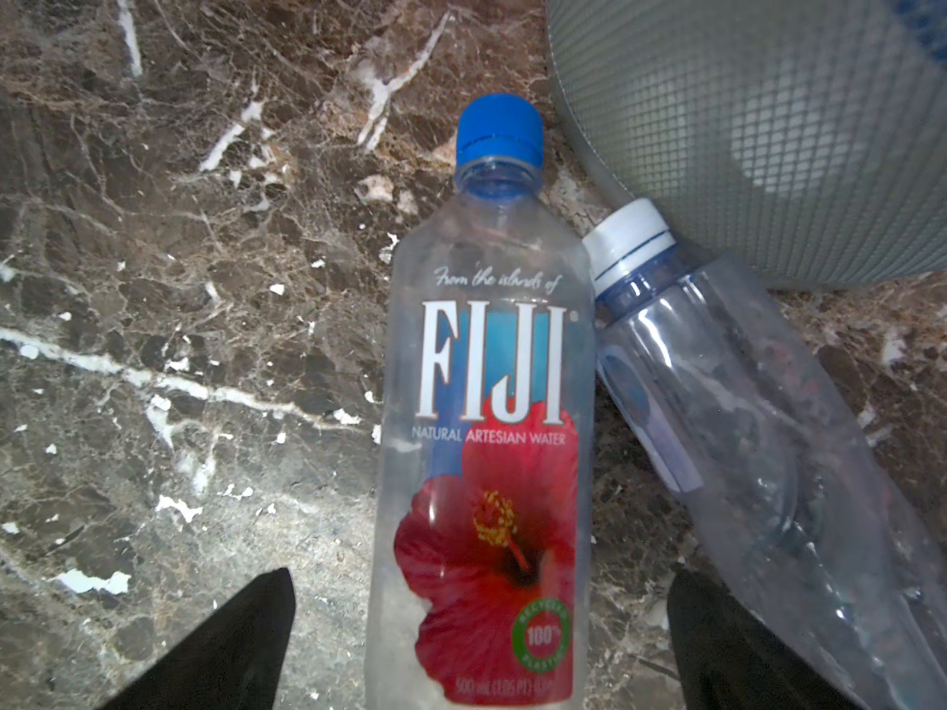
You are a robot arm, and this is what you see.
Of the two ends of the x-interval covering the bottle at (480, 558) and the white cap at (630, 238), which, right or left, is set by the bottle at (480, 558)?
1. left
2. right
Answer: 1. left
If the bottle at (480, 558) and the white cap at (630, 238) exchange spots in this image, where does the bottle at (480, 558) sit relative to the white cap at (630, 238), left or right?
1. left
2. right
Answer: 2. right
